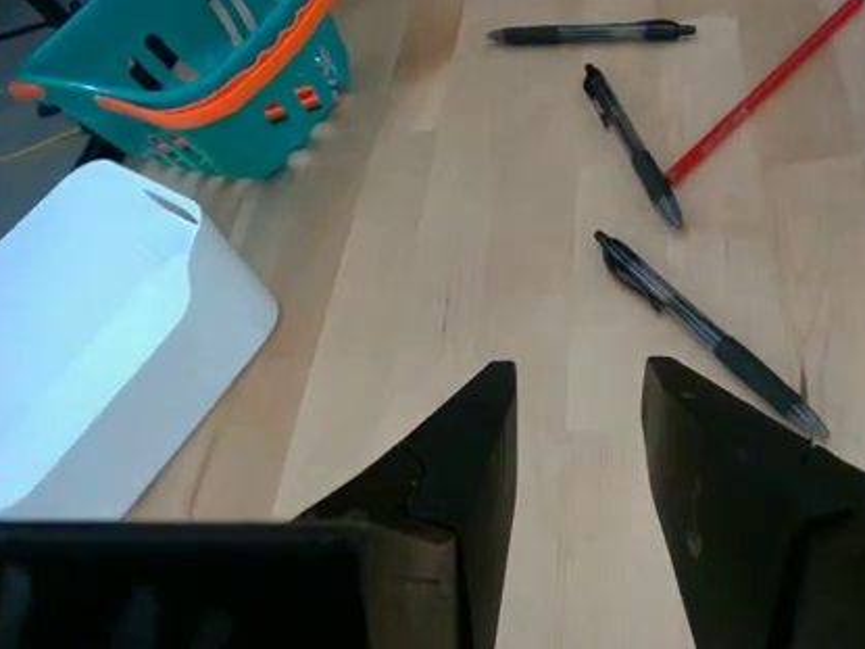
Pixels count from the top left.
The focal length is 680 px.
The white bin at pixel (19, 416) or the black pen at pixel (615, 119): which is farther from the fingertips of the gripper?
The white bin.

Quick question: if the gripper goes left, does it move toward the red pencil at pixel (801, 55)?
No.

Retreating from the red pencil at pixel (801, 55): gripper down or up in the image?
Down.

